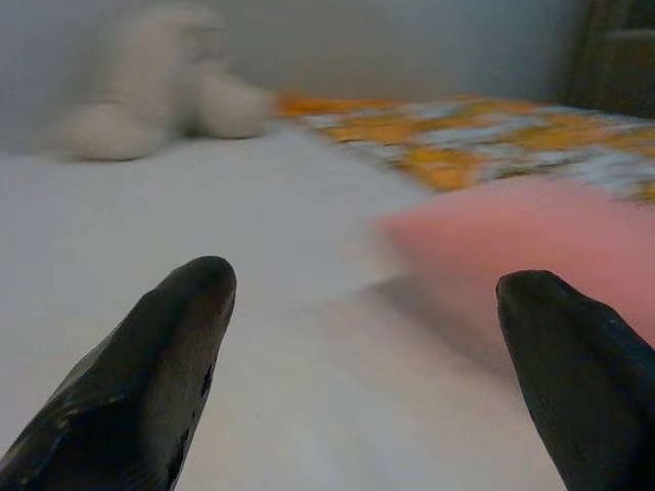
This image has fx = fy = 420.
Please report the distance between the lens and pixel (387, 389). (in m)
0.342 m
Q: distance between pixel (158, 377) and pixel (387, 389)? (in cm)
30.5 cm
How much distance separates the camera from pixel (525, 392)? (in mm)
91 mm
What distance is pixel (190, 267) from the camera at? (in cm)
9.3 cm
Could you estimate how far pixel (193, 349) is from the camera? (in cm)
7.6 cm
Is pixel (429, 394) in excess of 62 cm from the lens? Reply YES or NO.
NO
